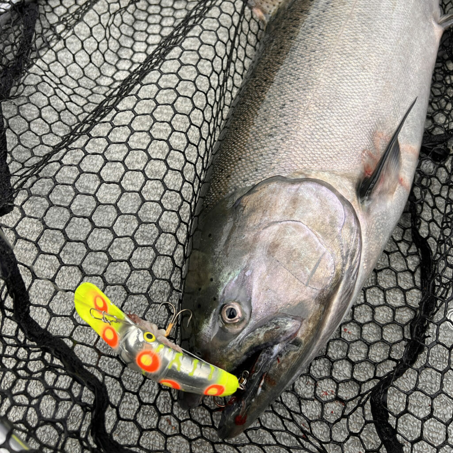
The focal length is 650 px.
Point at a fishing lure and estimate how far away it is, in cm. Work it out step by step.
Pixel: (150, 347)
Edges: (74, 298), (228, 395)
Size in pixels = √((228 - 74)² + (395 - 298)²) = 182 px
Physical size ≈ 12.3 cm
Distance = focal length · physical size / size in pixels = 650 · 12.3 / 182 = 43.9 cm
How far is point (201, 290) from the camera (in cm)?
47.2
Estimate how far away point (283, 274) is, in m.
0.460
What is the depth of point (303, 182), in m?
0.490
